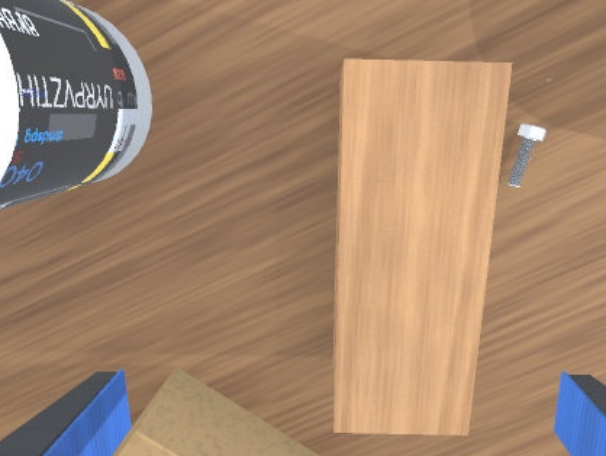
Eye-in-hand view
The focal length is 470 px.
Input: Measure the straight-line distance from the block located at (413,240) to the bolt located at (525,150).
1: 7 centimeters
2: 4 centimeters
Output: 1
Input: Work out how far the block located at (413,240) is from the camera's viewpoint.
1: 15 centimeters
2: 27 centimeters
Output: 1
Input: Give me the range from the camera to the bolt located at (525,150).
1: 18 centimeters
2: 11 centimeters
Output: 1
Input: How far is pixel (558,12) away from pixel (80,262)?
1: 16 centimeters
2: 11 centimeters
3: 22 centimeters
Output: 3
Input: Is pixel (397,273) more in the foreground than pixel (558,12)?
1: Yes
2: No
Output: 1
